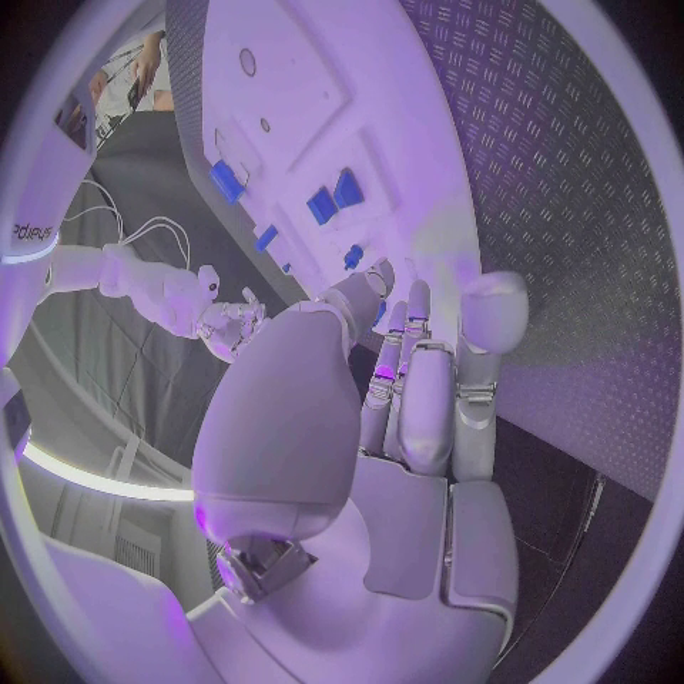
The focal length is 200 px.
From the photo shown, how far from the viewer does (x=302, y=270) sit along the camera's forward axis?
0.327 m

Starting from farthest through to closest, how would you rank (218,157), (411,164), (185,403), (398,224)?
1. (185,403)
2. (218,157)
3. (398,224)
4. (411,164)

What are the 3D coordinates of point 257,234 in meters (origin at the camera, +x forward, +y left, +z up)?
(0.344, 0.179, 0.176)

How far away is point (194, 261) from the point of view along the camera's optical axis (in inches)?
33.35

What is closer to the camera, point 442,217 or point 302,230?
point 442,217

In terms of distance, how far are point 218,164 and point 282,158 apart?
168mm

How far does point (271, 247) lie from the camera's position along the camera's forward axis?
0.335 m

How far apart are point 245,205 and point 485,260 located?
0.385 meters

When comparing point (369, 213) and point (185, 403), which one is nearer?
point (369, 213)

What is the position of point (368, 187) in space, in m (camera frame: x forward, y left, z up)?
(0.121, -0.016, 0.089)

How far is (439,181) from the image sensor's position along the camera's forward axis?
9.1 cm

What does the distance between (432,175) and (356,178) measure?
5.5 centimetres

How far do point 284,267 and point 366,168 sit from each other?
0.862 feet

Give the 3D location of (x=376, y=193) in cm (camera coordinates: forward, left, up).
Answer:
(11.9, -2.2, 8.4)

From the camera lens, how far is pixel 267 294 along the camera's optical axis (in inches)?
43.53

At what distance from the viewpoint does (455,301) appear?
152mm

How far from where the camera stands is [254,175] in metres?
0.193

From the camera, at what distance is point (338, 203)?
0.415ft

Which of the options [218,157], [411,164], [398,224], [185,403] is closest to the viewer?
[411,164]

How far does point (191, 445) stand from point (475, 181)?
61.91 inches

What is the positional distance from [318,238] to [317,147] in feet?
0.355

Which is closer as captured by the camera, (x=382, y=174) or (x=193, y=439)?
(x=382, y=174)

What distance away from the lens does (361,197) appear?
0.127 metres
